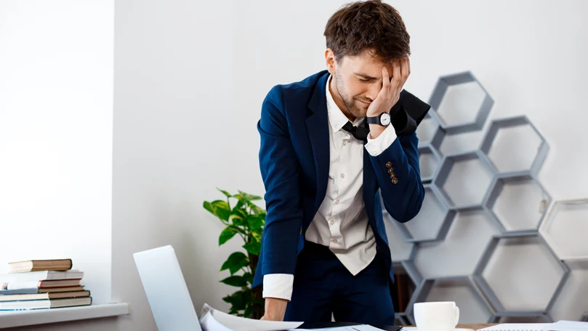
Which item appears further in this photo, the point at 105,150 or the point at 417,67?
the point at 417,67

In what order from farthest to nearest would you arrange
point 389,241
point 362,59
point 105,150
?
point 389,241, point 105,150, point 362,59

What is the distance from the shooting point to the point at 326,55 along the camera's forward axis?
59.2 inches

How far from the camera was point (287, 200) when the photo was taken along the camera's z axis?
138cm

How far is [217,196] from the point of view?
2.85m

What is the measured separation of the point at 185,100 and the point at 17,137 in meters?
0.78

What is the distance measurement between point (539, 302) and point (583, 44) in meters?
1.09

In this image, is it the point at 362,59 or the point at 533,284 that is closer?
the point at 362,59

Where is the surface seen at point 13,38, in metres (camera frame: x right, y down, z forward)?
(-1.27, -0.57, 2.42)

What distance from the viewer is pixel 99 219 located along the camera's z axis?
2.12 meters

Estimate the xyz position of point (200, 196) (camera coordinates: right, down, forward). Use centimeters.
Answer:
(-47, 16, 269)

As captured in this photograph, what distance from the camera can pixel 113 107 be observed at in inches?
85.5

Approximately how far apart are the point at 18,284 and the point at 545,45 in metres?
2.29

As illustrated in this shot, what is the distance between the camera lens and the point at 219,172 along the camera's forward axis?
2.90m

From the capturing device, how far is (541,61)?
7.59 feet

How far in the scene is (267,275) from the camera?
1.28m

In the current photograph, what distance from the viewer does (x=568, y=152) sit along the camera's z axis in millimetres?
2215

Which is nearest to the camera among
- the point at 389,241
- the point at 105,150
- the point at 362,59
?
the point at 362,59

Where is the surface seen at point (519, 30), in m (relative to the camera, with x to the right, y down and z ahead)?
(1.00, -0.60, 2.37)

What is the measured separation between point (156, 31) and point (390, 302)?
171 centimetres

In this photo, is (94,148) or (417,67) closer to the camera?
(94,148)

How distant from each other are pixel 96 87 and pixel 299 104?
111 cm

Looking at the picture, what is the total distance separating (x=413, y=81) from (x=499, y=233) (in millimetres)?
823
